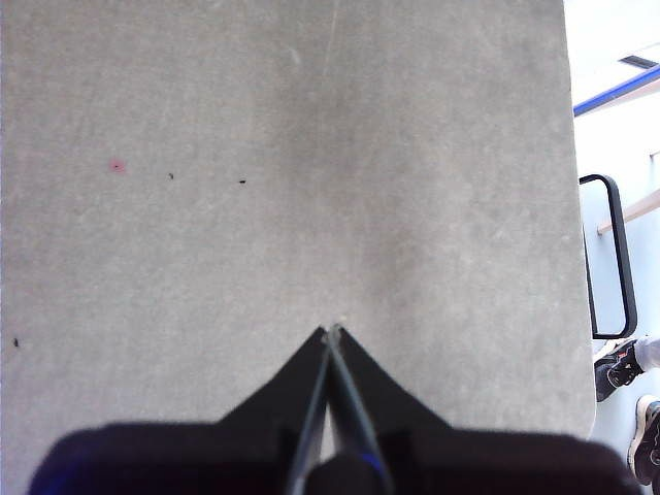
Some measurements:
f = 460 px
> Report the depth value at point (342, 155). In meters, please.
Approximately 0.408 m.
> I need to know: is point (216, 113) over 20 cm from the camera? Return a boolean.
True
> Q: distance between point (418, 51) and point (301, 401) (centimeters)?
I get 44.1 cm.
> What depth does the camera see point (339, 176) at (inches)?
15.9 in.
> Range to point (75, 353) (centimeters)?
30.5 cm, roughly.
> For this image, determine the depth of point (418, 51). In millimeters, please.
Close to 459 mm.
